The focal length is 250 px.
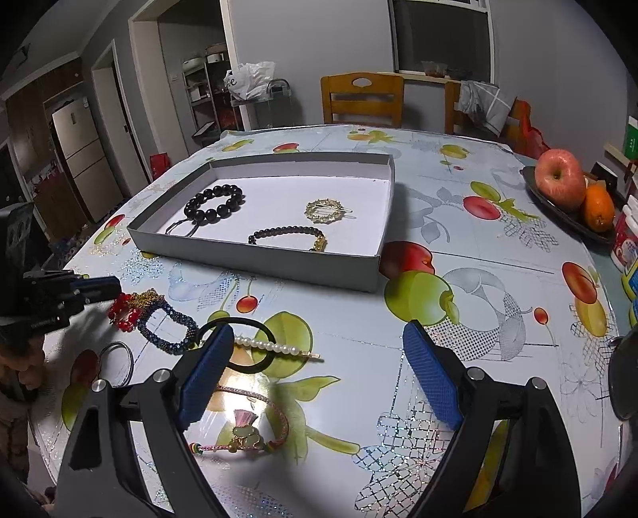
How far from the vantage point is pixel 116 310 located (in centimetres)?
18.0

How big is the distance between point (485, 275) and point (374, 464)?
16.8 cm

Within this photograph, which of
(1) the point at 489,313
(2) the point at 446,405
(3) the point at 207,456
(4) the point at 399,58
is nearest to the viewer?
(2) the point at 446,405

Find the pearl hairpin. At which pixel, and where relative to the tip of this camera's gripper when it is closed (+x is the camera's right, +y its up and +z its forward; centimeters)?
(275, 348), offset (-2.6, -1.7, 1.4)

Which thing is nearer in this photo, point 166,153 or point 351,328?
point 351,328

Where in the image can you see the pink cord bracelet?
(247, 430)

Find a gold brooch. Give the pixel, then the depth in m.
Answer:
(325, 211), 0.259 m

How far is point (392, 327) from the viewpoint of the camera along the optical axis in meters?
0.154

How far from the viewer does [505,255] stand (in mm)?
186

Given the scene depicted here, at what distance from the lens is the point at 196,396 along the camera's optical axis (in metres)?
0.069

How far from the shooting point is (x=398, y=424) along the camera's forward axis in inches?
4.21

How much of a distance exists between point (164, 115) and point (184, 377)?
262.5 centimetres

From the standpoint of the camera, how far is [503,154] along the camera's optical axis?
37.9 cm

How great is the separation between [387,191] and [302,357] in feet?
0.704

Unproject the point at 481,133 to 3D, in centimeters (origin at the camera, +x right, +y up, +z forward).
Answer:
(73.9, 57.1, 80.0)

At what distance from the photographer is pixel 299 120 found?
1.272 m

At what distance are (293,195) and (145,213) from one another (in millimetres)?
201

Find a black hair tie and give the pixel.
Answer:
[239, 345]

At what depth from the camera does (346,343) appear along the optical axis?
0.151 m

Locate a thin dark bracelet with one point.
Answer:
(285,235)

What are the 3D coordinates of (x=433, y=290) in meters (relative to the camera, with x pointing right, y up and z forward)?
(0.090, -0.022, 0.172)
